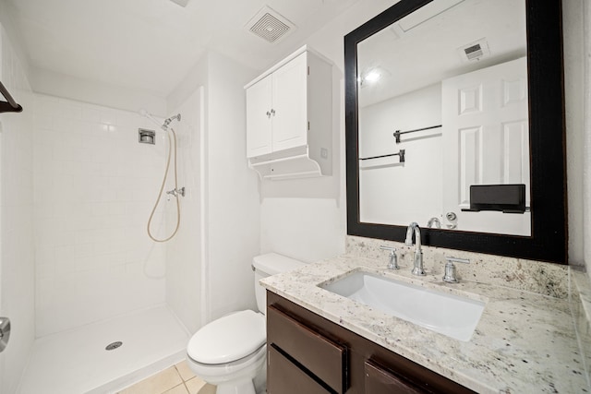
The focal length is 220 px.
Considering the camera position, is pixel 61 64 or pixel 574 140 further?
pixel 61 64

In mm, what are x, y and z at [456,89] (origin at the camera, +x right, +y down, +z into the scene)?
(689, -462, 962)

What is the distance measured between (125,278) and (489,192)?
3041 millimetres

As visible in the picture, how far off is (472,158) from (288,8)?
130 cm

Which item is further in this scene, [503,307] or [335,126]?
[335,126]

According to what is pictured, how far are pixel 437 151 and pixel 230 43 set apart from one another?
1576mm

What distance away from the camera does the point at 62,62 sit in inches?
72.9

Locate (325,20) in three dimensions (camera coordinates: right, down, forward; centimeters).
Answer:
(19, -113, 145)

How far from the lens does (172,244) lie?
236cm

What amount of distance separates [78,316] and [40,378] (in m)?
0.67

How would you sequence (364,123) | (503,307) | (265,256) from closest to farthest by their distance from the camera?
(503,307) < (364,123) < (265,256)

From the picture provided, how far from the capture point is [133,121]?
2379 millimetres

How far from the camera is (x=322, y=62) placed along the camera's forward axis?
137 cm

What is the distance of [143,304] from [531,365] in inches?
118

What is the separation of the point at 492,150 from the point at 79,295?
10.6 feet

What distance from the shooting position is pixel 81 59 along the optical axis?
1820 mm

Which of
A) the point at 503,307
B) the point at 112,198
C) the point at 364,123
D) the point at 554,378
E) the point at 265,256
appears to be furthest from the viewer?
the point at 112,198

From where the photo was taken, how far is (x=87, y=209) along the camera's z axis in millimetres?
2162

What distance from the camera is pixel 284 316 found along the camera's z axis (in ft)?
2.74

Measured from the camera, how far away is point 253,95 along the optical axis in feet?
5.36

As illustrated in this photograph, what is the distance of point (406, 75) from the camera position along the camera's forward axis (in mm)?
1127

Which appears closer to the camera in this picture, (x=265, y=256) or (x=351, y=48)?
(x=351, y=48)

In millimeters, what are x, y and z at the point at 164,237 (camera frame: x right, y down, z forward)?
(-1492, 464, 2568)
